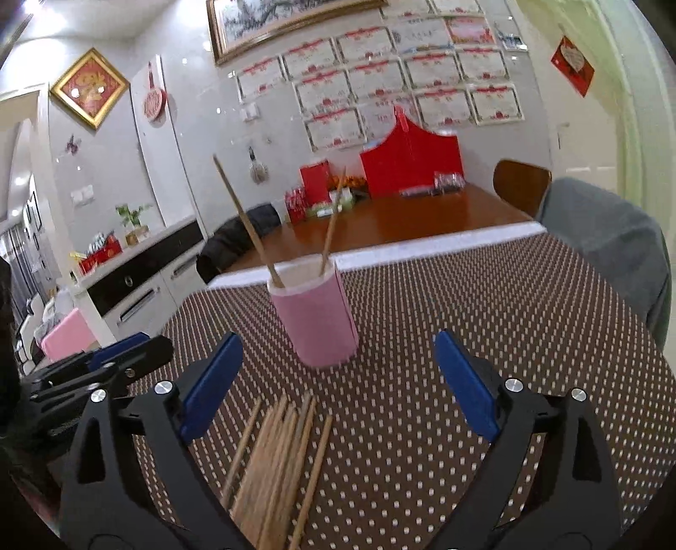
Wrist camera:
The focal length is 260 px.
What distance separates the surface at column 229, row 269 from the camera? 71.0 cm
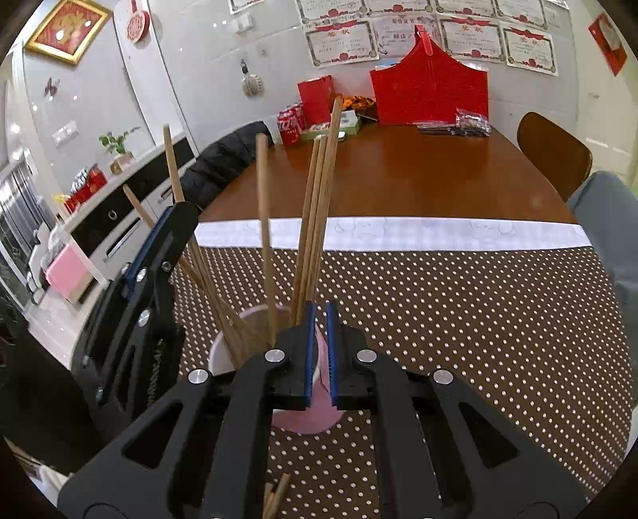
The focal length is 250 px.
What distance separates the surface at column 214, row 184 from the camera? 70.0 cm
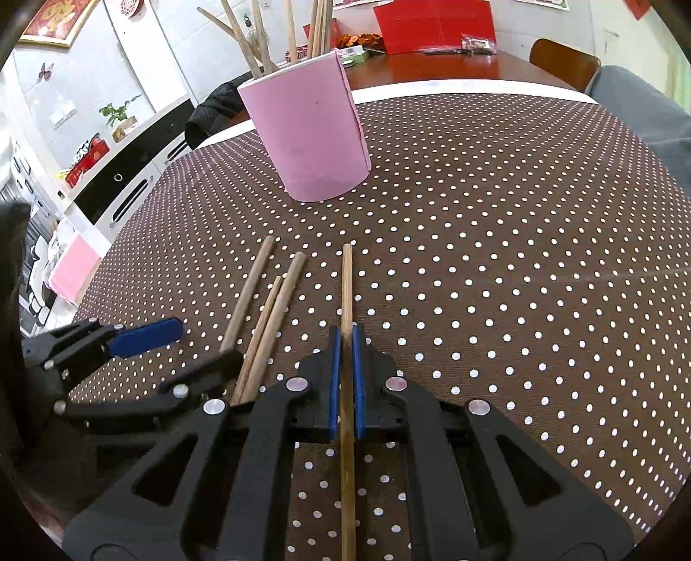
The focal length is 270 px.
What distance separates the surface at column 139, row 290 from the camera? 21.7 cm
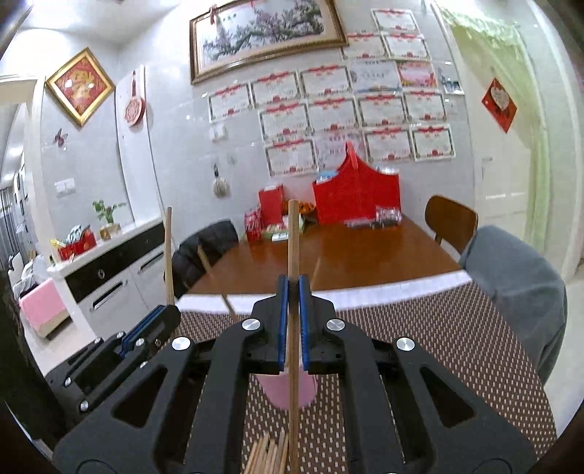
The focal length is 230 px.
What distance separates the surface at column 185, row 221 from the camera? 142.1 cm
